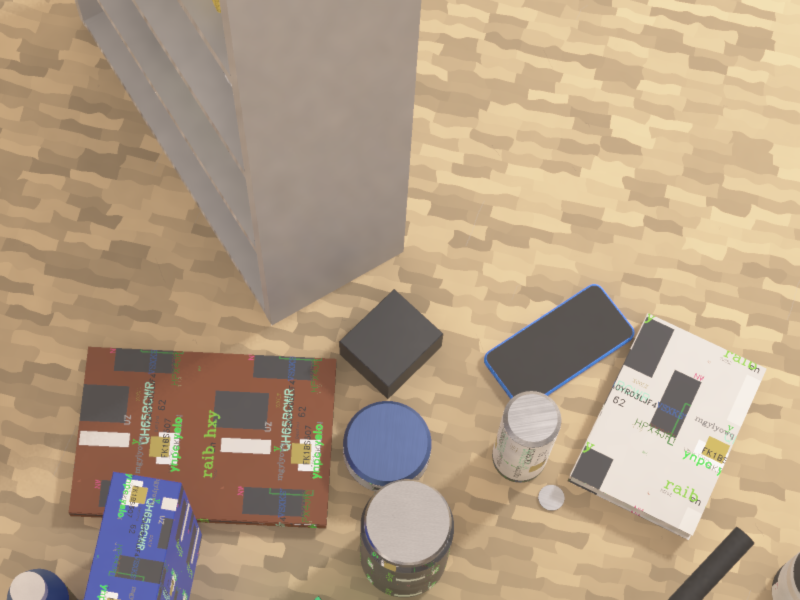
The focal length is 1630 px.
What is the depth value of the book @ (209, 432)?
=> 1.59 meters
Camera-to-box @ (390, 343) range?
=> 1.59 meters
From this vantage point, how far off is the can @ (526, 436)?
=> 1.47 meters
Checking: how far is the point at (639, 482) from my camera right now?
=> 1.57 meters
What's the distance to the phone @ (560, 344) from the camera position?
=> 1.63 meters
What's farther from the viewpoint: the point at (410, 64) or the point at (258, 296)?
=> the point at (258, 296)
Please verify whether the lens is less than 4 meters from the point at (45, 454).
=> yes
